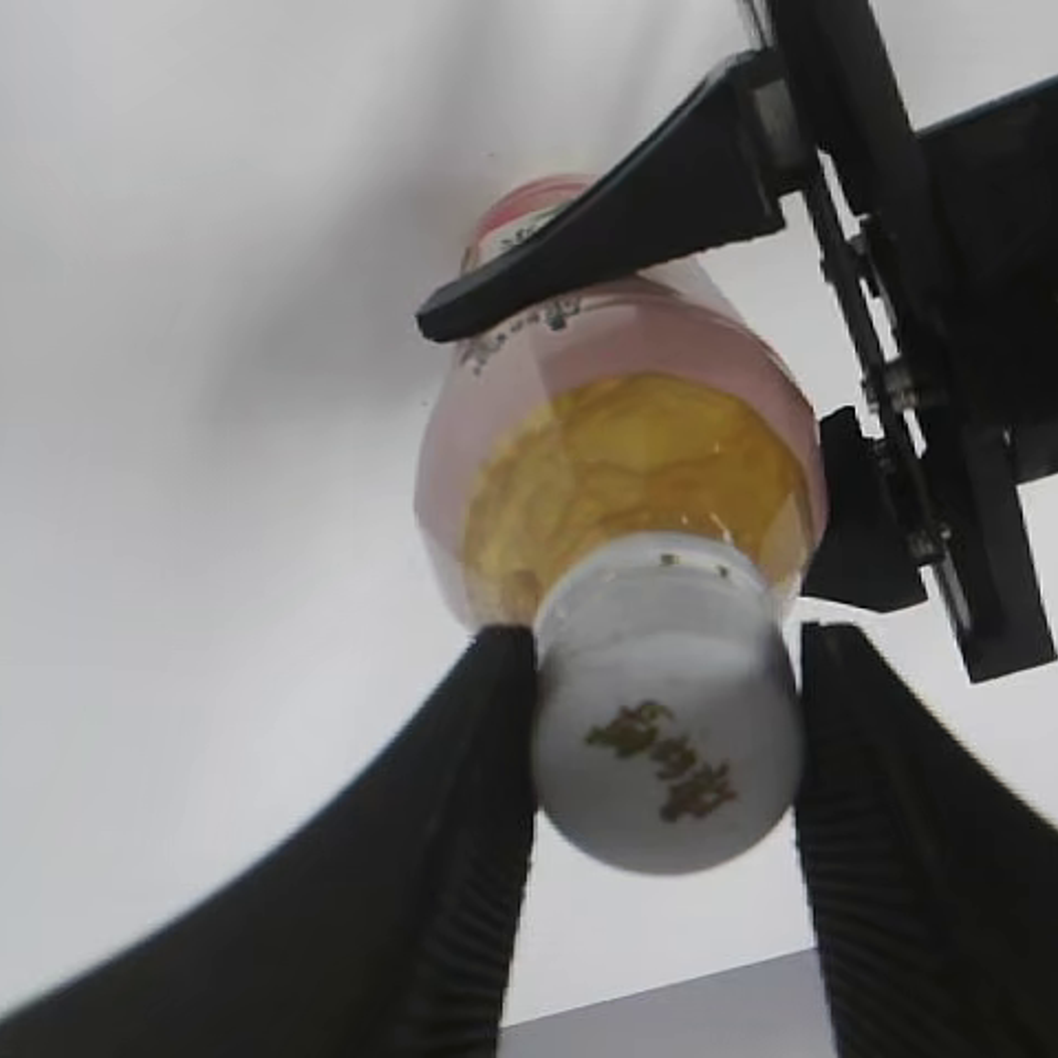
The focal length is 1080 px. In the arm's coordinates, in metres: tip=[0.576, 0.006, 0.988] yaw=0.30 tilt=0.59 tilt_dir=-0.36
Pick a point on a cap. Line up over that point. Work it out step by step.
Cap: at (666, 715)
Going straight down, the gripper lands at: (671, 716)
Error right in the image ≈ -0.005 m
Error up in the image ≈ 0.012 m
Image right, in the arm's axes = (cos(yaw), sin(yaw)) = (cos(0.30), sin(0.30)) = (0.955, 0.296)
Image up, in the arm's axes = (-sin(yaw), cos(yaw)) = (-0.296, 0.955)
Move = error right × image right + error up × image up = -0.005 × (0.955, 0.296) + 0.012 × (-0.296, 0.955) = (-0.008, 0.010) m
New position = tip + move = (0.576, 0.006) + (-0.008, 0.010) = (0.568, 0.016) m
Length of the move = √((-0.008)² + 0.010²) = 0.013 m
Lined up to begin with (within 0.02 m)? 0.013 < 0.02, so yes
